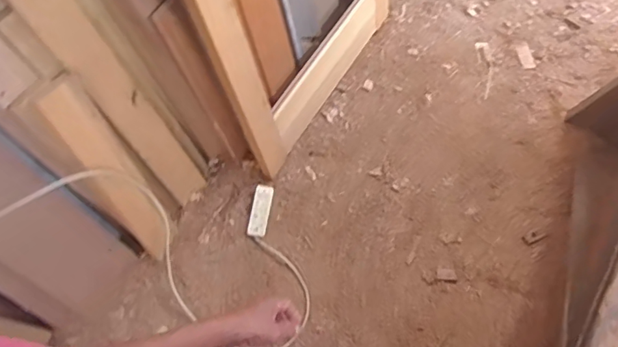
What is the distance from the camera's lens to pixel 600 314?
83.9cm

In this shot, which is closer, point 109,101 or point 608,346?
point 608,346

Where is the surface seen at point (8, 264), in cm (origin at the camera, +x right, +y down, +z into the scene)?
(-77.2, 23.3, 126.8)

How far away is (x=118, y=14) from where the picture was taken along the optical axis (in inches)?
46.12

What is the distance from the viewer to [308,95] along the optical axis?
1602 mm

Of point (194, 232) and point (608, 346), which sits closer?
point (608, 346)

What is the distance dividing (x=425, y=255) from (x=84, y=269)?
100.3 cm

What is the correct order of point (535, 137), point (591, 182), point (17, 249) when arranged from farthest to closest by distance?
point (535, 137) → point (591, 182) → point (17, 249)

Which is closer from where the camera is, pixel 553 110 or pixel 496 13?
pixel 553 110

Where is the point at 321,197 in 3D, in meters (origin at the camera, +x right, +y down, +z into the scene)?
(0.039, 0.077, 1.593)

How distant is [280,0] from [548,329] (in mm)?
1226

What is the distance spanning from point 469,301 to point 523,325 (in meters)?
0.178

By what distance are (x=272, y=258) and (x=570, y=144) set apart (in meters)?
1.023

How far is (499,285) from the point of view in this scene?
147.9 centimetres

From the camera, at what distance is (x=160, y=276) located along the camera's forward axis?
4.760 feet

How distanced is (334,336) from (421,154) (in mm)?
673

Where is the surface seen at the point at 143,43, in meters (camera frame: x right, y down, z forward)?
(-0.423, -0.333, 1.262)

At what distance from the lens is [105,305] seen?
55.06 inches

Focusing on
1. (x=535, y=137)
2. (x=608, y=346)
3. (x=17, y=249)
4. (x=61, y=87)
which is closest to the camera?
(x=608, y=346)

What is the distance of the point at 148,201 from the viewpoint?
1.355 metres

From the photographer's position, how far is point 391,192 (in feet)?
5.317

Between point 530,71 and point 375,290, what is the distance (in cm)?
100.2

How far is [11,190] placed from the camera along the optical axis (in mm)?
1157
